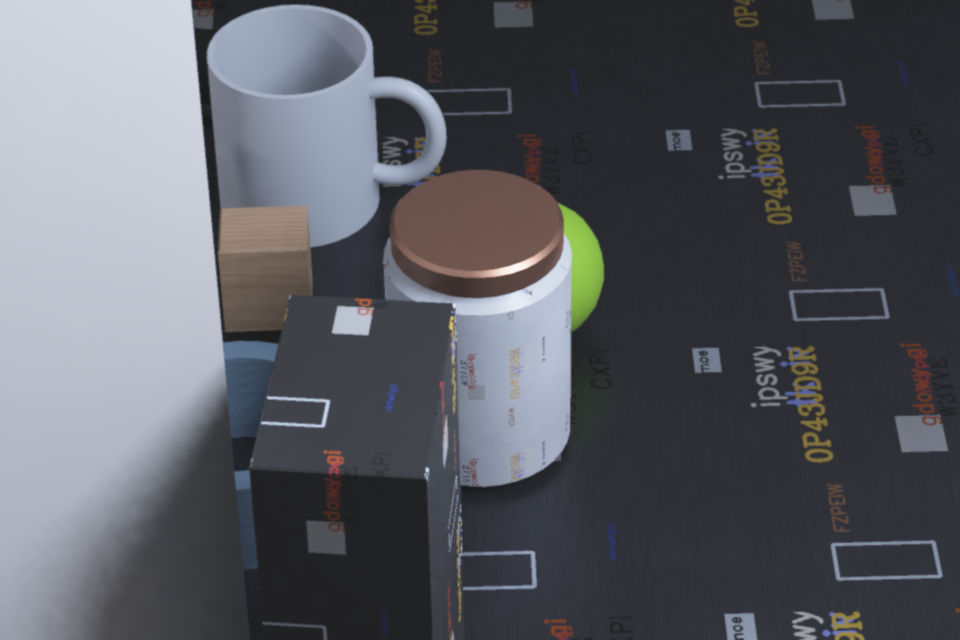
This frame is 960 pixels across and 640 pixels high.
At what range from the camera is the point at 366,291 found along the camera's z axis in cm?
142.1

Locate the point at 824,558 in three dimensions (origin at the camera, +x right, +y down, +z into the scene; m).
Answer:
(0.151, 0.105, 1.273)

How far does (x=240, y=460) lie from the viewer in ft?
4.36

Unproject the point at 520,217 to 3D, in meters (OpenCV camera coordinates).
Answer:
(0.018, -0.045, 1.259)

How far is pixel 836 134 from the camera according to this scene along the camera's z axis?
1.51m

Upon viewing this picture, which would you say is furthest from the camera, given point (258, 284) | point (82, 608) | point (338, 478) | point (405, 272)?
point (258, 284)

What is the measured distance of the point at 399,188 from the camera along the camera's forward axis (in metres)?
1.49

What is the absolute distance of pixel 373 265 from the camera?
1.44 metres

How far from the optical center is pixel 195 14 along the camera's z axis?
1.61 metres

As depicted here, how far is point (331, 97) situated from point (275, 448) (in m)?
0.37

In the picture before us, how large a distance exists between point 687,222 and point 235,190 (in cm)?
22.7

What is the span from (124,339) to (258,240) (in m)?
0.30

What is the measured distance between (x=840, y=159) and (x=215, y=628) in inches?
18.51

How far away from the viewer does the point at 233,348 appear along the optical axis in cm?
131.4

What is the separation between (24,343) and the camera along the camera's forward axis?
1049 millimetres

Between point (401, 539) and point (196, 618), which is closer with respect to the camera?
point (401, 539)

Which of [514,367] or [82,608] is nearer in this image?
[82,608]
